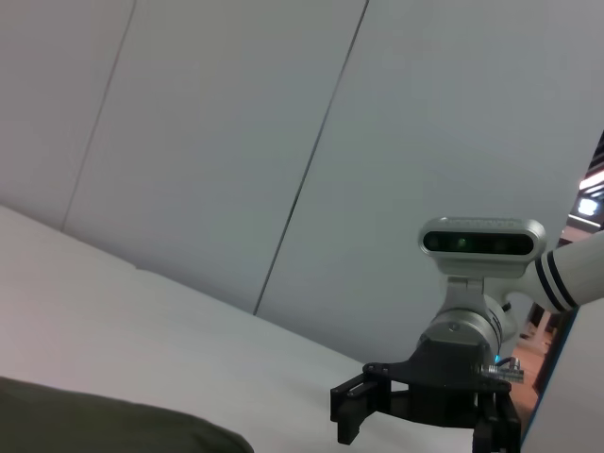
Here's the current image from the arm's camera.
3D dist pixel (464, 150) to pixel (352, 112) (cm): 17.7
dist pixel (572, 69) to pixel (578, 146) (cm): 10.9
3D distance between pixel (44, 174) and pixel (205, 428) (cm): 77.7
